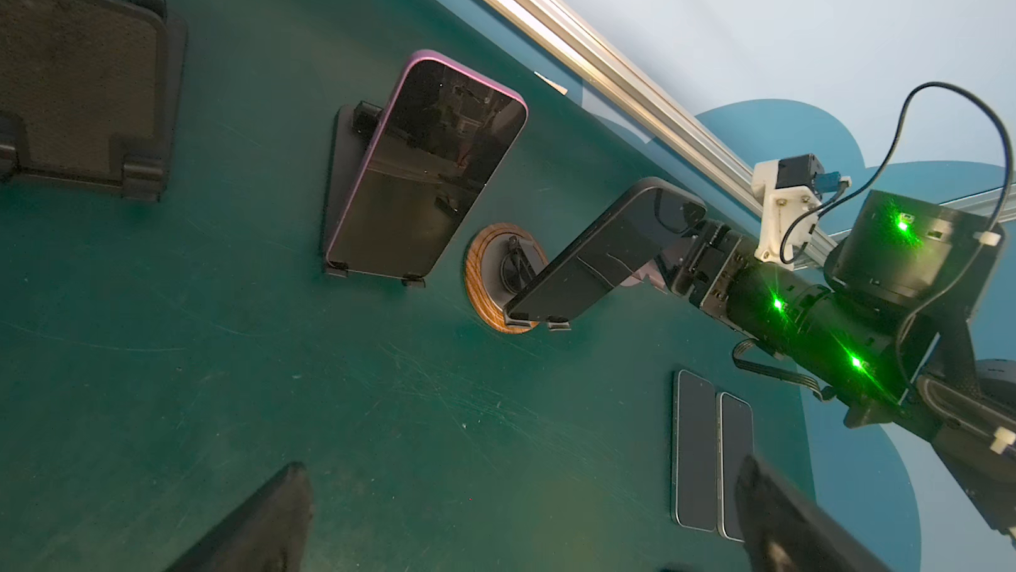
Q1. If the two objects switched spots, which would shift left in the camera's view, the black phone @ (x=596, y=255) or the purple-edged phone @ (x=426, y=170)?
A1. The black phone

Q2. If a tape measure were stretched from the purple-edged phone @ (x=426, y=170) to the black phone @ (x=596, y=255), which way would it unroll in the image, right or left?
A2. Right

